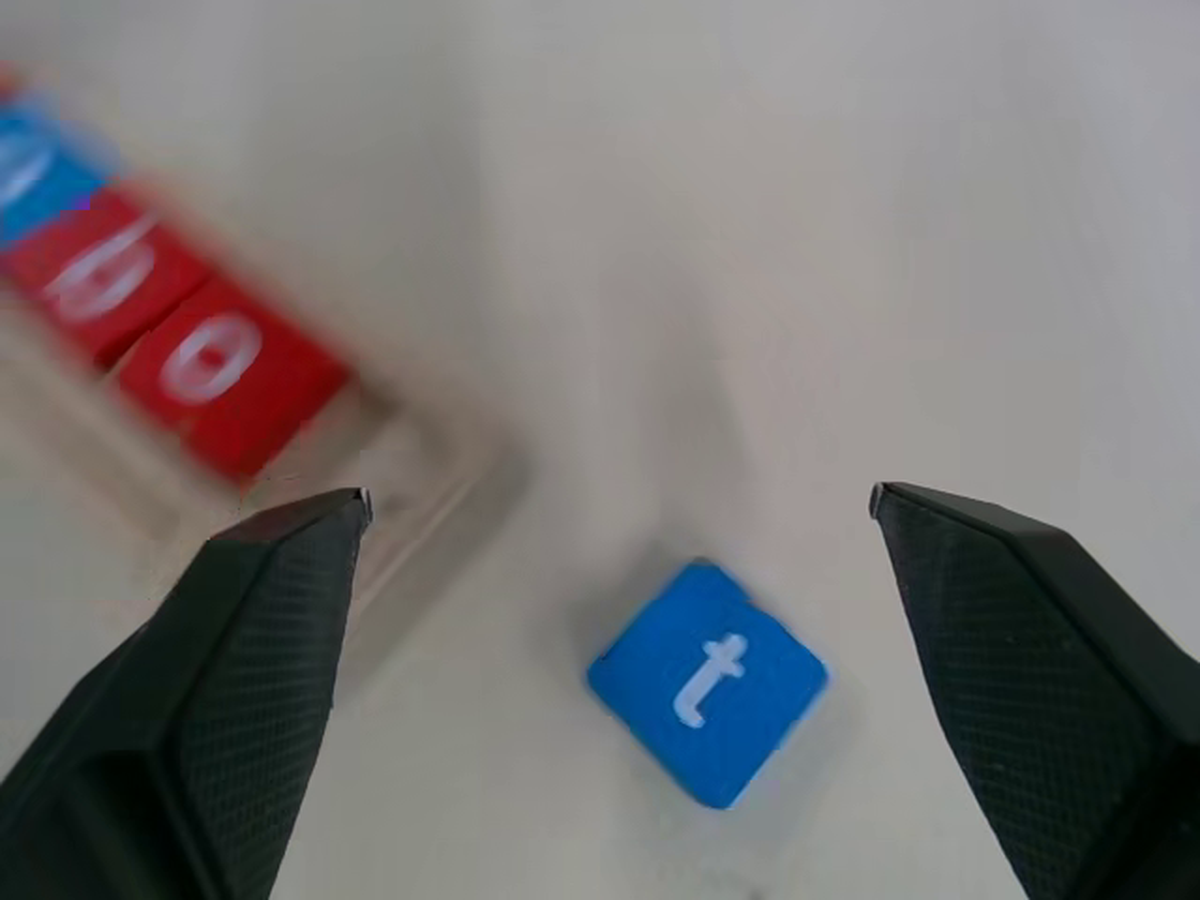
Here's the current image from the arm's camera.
(1) Please work out how wide the blue block at pixel <709, 683> is. Reply in plain English.
Solution: To fit around the blue block at pixel <709, 683>, the fingers should spread 3.3 centimetres.
(2) Range to the blue block at pixel <709, 683>? Reply in plain English.
Solution: From the lens, the blue block at pixel <709, 683> is about 13.3 centimetres away.
